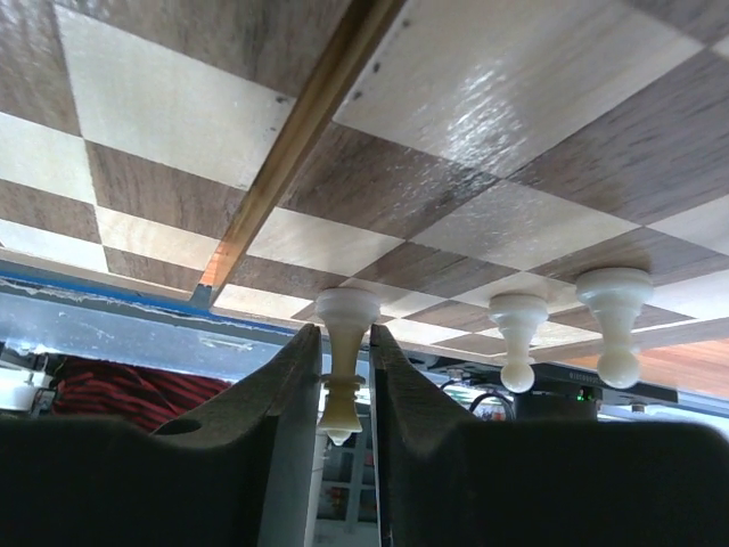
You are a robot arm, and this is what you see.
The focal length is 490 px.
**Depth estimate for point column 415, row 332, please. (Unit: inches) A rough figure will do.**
7 inches

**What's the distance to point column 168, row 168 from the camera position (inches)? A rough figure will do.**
3 inches

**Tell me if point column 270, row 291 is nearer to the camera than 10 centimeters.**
no

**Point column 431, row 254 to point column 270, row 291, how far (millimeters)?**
61 millimeters

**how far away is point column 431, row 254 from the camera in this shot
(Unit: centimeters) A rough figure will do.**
11 centimeters

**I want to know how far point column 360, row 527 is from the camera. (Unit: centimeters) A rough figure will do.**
379 centimeters

